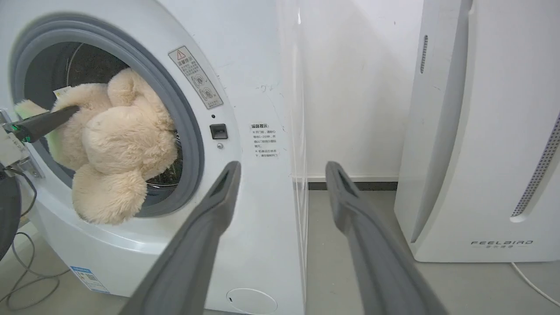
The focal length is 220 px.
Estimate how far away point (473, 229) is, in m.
0.491
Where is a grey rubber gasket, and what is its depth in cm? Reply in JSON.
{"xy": [192, 139], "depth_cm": 31.1}
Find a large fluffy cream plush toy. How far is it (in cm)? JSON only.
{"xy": [118, 144], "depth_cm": 26.7}
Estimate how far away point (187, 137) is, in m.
0.308
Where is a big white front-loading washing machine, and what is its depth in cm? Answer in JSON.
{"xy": [250, 78], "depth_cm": 24.2}
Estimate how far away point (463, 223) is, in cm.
48.6
